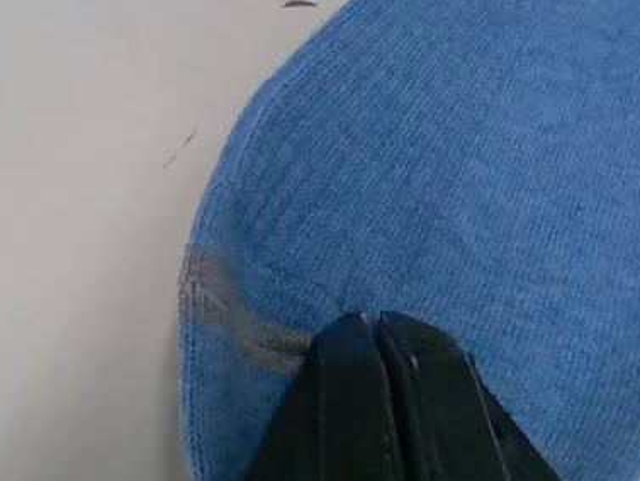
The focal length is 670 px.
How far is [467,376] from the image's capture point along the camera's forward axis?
2.86 inches

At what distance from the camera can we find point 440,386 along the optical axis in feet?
0.231

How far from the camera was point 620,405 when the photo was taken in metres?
0.098

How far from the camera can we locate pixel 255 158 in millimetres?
101

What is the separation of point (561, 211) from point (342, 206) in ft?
0.125

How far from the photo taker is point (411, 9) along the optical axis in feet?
0.419

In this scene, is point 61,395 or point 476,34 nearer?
point 61,395

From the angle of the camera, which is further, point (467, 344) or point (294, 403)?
point (467, 344)

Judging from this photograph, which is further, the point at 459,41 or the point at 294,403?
the point at 459,41

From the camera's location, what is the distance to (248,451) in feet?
0.248

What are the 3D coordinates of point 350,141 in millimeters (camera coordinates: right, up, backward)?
(5, 16, -110)

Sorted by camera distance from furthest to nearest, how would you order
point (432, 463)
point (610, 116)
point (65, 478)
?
point (610, 116) > point (65, 478) > point (432, 463)

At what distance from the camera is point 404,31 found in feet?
0.408

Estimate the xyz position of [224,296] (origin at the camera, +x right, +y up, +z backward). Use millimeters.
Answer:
(-13, -7, -88)

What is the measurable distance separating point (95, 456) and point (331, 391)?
0.040 m

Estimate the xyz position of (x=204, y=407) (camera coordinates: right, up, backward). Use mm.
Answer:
(-13, -19, -77)

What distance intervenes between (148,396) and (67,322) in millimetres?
17

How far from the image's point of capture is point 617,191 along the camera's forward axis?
0.381ft

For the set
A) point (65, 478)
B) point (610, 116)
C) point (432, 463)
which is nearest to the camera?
point (432, 463)

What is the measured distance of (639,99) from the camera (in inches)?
5.06

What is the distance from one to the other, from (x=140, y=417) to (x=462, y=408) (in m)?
0.048
